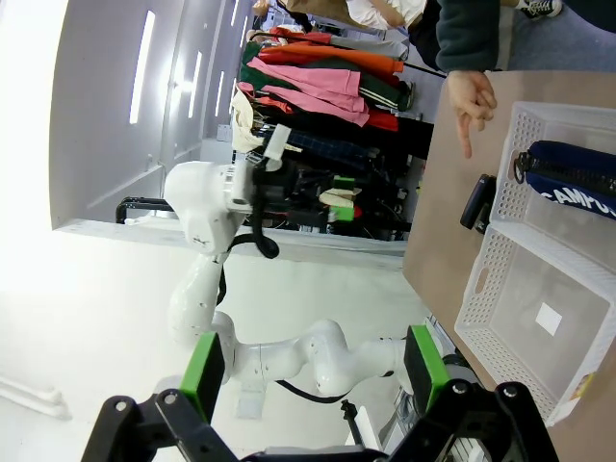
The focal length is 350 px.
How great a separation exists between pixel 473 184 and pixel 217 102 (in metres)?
5.820

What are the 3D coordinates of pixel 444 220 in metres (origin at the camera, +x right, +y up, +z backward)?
(0.319, 0.041, -0.804)

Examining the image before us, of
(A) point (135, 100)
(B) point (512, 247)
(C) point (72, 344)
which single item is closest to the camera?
(B) point (512, 247)

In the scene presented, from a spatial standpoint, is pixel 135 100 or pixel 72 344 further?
pixel 135 100

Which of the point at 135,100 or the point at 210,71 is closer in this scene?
the point at 135,100

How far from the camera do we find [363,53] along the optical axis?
1638 millimetres

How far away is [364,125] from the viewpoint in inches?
69.00

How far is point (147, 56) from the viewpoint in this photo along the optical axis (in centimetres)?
273.4

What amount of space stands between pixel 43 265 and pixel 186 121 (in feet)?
10.718

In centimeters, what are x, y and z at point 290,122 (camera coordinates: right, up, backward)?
(-11.6, 60.8, -177.5)

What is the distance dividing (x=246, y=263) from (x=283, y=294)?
282 mm

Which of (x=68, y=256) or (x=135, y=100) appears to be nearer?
(x=68, y=256)

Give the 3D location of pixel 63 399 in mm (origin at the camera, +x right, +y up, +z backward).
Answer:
(-2076, -1350, -2155)

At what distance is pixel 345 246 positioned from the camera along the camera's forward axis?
2191mm

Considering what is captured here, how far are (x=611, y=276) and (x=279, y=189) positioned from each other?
51.3cm

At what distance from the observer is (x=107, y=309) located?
6.290 feet

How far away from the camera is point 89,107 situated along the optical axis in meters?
1.971

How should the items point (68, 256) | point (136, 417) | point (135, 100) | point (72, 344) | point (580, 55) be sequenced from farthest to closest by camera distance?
1. point (135, 100)
2. point (72, 344)
3. point (68, 256)
4. point (580, 55)
5. point (136, 417)

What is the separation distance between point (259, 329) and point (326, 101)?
54.04 inches

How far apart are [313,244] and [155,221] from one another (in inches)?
42.37

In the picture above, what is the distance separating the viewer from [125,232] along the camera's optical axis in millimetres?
1924

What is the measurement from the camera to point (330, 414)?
2264 mm

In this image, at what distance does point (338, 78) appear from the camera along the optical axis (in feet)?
5.221
